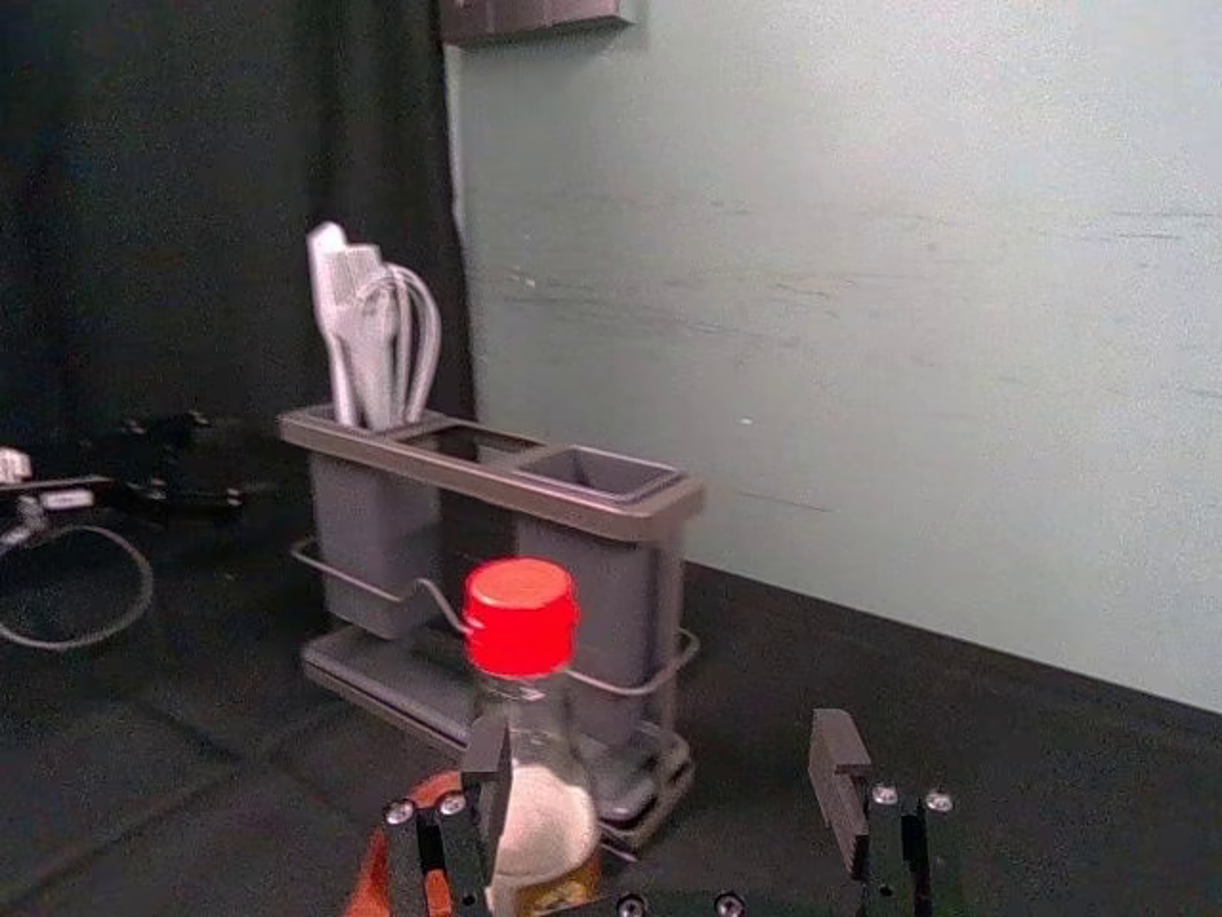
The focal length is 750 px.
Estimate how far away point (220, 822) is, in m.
0.35
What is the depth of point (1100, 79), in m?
0.62
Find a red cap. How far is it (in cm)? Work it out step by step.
Pixel: (520, 612)
Opposite edges: (521, 558), (521, 677)
Size in the image = 677 - 558 = 119 px
Actual size: about 3.3 cm
Depth = focal length * actual size / size in the image = 750 * 3.3 / 119 = 20.8 cm
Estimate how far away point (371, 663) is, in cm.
44.3
